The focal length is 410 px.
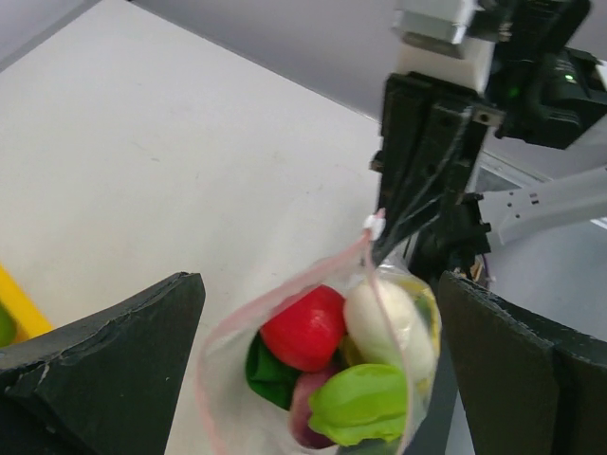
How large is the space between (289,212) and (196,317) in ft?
1.664

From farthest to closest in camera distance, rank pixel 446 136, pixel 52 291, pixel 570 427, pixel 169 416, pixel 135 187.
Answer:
1. pixel 135 187
2. pixel 52 291
3. pixel 446 136
4. pixel 169 416
5. pixel 570 427

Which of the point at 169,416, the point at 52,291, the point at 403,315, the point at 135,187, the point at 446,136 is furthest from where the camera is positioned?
the point at 135,187

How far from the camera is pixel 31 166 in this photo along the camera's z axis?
1.968 feet

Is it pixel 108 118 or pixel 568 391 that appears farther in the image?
pixel 108 118

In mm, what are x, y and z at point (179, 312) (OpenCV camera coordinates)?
(-39, 27, 132)

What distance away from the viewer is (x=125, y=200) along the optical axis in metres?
0.605

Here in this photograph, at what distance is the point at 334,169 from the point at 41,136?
1.491 feet

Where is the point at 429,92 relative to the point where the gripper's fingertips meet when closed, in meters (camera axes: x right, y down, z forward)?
(0.076, -0.107, 0.113)

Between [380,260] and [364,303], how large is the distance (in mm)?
33

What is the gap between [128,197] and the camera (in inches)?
23.88

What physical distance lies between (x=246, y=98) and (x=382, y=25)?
0.267m

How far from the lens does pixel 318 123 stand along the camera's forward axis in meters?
0.759

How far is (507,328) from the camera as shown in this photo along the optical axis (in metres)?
0.092

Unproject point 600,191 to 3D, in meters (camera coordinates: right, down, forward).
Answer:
(0.349, -0.043, 0.463)

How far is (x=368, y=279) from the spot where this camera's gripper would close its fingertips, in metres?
0.144

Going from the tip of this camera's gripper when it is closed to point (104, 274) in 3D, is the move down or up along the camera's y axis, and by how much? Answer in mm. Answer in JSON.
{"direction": "down", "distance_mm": 42}

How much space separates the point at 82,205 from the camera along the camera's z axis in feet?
1.925

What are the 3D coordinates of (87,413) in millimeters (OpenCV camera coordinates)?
(-42, 37, 82)

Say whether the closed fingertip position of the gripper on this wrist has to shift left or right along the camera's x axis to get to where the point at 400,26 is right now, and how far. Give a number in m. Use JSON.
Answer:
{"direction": "right", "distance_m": 0.049}

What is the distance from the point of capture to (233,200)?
64.3cm

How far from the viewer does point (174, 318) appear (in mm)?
127

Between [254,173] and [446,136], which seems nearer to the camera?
[446,136]

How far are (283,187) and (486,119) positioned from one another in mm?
440

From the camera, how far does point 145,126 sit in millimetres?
675

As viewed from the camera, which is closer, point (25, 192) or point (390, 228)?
point (390, 228)
